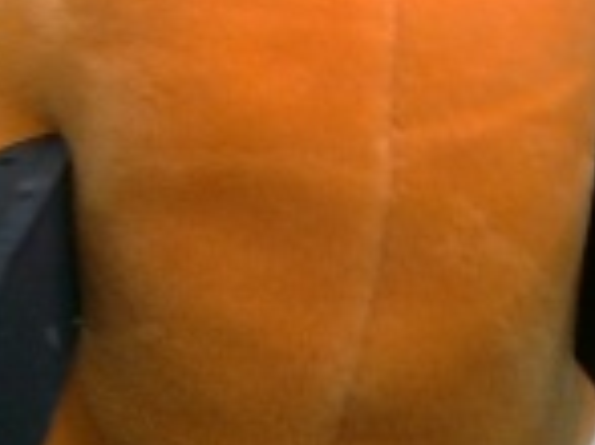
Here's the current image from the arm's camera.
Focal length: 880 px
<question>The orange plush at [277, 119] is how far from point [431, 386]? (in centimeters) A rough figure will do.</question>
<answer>Roughly 3 centimeters in a straight line.</answer>
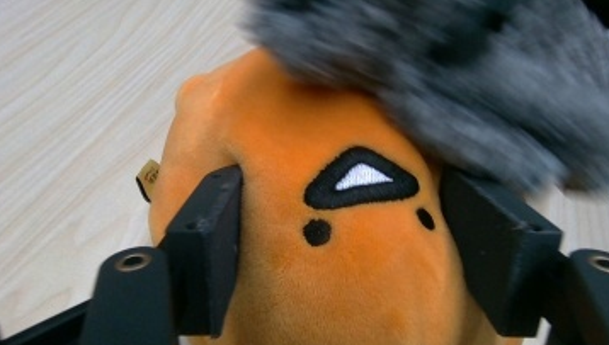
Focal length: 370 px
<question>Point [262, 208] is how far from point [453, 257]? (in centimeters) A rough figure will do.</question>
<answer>Roughly 4 centimeters in a straight line.</answer>
